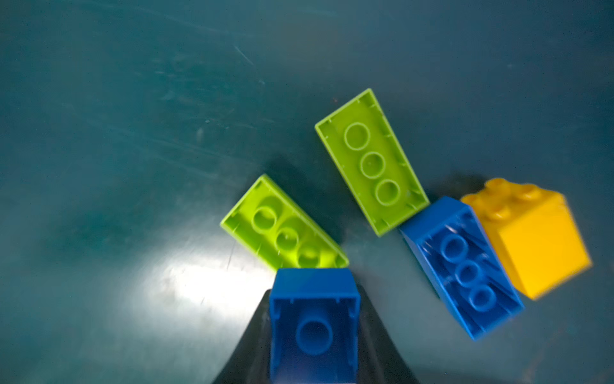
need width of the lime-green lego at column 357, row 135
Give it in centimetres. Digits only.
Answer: 3.1
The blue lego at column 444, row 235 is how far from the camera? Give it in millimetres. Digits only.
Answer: 108
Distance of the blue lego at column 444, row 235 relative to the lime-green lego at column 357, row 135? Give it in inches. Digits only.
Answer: 2.5
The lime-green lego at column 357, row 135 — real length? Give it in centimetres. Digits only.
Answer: 6.4
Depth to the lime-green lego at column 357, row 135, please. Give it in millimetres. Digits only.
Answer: 109
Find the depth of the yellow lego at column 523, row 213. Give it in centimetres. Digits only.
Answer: 9.8
